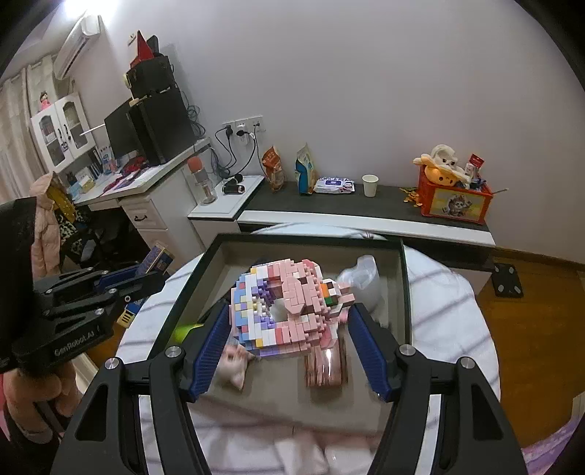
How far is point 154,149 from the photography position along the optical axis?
2.962 ft

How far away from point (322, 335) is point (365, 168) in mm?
1107

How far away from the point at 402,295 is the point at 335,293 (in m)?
0.175

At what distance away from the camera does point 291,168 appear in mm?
1174

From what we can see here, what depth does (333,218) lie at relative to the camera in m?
0.925

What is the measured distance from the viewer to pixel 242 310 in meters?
0.107

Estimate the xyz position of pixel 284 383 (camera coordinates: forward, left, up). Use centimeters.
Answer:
(22.5, 0.5, -15.0)

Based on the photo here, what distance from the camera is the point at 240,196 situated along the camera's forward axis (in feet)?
3.665

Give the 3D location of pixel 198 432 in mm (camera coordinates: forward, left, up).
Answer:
(188, 108, -216)

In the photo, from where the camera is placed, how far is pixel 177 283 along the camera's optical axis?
0.369 metres

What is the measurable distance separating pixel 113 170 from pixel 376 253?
200.2cm

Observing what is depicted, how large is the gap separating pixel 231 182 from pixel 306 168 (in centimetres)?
43.1

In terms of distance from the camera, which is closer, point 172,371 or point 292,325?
point 172,371

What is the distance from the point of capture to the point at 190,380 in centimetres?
6.1

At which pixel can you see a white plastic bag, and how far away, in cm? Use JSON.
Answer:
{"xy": [362, 278], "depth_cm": 25.2}

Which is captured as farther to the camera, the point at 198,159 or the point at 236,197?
the point at 236,197

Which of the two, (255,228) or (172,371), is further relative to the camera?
(255,228)

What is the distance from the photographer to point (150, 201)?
0.874 meters
